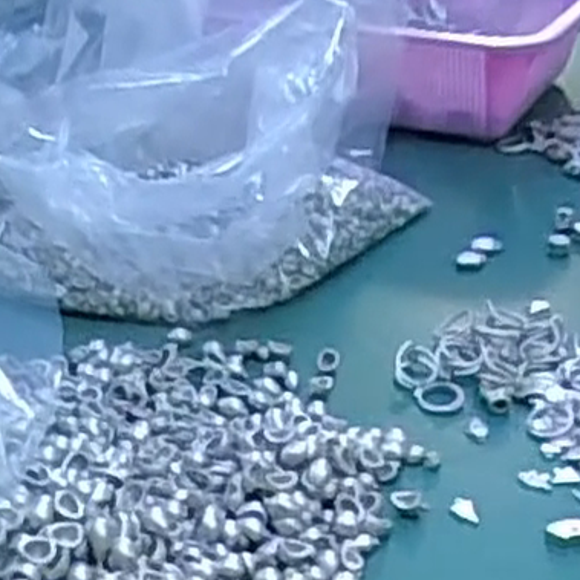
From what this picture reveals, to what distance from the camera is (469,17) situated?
84.5cm

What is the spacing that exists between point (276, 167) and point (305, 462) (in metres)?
0.166

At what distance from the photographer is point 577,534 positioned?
1.330 ft

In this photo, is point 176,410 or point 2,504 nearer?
point 2,504

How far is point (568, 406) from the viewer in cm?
46.7

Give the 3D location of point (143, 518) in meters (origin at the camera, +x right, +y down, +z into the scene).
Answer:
(-0.054, 0.084, 0.391)

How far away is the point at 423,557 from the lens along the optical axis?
40.3 cm

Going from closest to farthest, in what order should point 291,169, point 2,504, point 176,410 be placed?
point 2,504 < point 176,410 < point 291,169

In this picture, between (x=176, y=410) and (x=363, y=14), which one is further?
(x=363, y=14)

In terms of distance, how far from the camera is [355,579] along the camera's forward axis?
388mm

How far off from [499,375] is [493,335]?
2.4 cm

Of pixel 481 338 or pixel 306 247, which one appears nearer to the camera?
pixel 481 338

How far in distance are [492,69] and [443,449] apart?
31.2 cm

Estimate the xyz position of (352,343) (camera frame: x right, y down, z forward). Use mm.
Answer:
(30, 26, 519)

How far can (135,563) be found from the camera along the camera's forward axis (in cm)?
36.6

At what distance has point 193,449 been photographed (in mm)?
445

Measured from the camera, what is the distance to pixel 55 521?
1.189 feet

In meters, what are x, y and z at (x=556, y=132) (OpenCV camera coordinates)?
(0.177, -0.105, 0.715)

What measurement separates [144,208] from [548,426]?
0.215 m

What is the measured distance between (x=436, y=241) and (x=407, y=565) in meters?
0.262

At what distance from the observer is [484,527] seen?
0.416 meters

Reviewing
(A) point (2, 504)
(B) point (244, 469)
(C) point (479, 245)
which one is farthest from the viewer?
(C) point (479, 245)

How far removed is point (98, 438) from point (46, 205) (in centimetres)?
15.6
